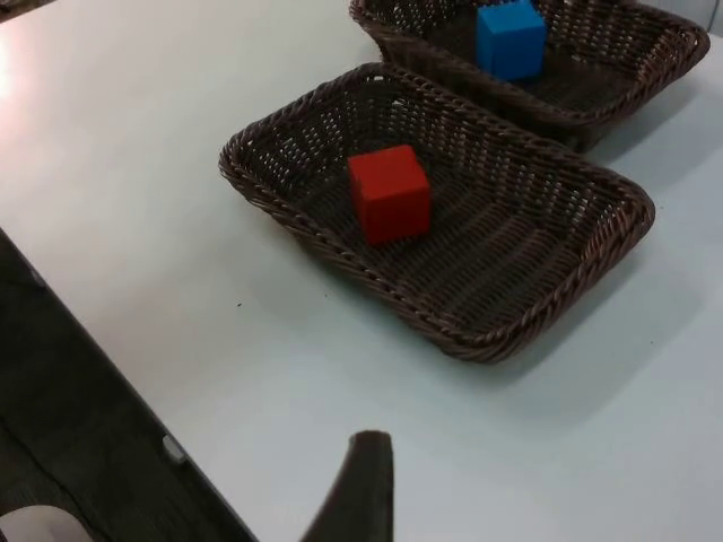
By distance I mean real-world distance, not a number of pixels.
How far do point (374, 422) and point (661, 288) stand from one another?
9.22 inches

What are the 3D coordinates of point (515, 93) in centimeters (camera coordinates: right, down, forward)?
(12.5, -15.9, 55.8)

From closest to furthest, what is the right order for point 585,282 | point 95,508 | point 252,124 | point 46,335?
point 585,282, point 252,124, point 95,508, point 46,335

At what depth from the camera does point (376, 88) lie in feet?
1.990

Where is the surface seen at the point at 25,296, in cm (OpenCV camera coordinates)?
(-76.1, 1.4, 158.0)

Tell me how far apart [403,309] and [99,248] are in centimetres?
28.1

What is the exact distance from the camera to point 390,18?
27.25 inches

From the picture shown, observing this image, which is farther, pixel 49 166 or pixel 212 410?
pixel 49 166

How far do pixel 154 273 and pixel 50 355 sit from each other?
1.052m

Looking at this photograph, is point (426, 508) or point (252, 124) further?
point (252, 124)

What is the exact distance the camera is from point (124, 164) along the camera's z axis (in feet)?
2.100

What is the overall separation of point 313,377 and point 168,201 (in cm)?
23.2

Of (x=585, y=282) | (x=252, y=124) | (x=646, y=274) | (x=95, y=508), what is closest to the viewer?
(x=585, y=282)

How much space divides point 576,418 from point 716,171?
11.16 inches

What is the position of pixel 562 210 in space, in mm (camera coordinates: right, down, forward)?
(152, -60, 520)

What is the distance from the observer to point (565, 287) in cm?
42.9

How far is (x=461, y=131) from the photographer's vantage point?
0.565 metres

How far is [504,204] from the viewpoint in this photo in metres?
0.551

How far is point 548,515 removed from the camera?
39.9cm

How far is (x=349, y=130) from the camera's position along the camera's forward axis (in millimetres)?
609

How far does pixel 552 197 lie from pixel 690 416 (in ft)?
0.601

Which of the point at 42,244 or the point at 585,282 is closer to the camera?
the point at 585,282

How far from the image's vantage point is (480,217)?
1.791ft
